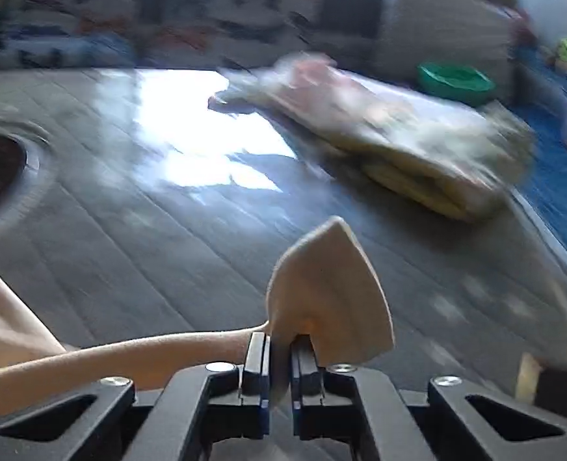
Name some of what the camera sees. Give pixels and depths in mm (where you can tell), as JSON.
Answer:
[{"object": "table", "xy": [162, 196], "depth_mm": 410}, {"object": "cream cloth", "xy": [331, 293]}]

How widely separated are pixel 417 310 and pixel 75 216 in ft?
0.91

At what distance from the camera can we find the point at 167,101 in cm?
59.3

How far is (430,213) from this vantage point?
433 mm

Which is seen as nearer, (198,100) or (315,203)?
(315,203)

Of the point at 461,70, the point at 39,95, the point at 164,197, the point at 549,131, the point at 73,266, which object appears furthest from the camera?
the point at 461,70

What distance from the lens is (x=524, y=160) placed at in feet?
1.60

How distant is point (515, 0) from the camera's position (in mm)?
2091

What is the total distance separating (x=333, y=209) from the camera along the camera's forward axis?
42.2 cm

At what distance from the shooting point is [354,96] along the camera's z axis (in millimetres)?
534

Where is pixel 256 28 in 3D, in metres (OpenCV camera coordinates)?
(-0.105, -0.796, 1.792)

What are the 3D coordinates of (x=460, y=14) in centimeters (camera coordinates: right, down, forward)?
(74.3, -90.5, 178.9)

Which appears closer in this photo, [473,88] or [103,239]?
[103,239]

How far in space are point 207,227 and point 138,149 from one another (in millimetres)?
154

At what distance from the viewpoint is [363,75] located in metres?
1.84

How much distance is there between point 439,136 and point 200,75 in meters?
0.37

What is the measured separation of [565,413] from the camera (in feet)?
0.80

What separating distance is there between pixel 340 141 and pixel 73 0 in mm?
1715
